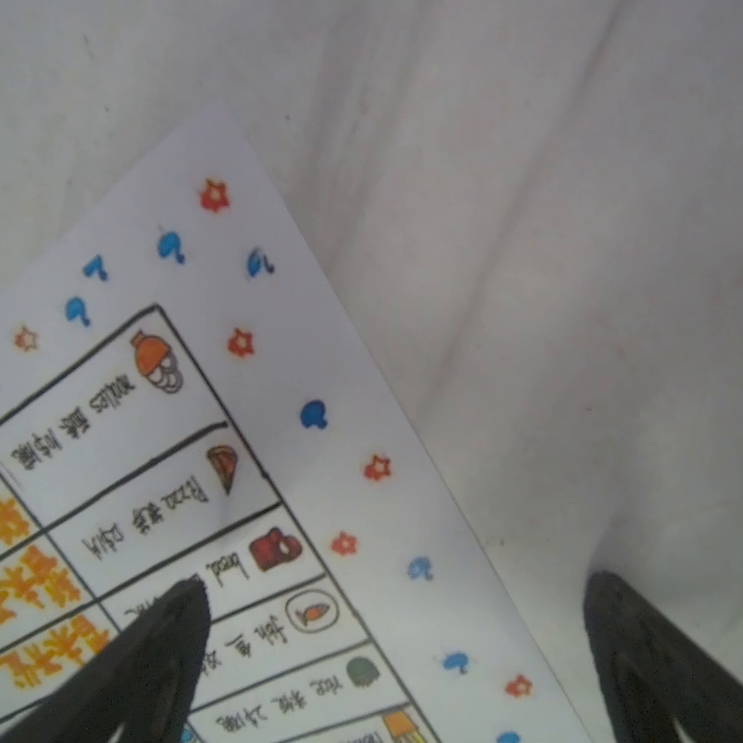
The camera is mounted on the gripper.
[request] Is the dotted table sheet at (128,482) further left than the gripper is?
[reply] yes
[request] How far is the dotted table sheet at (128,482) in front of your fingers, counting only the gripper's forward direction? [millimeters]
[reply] Roughly 25 mm ahead of the tips.
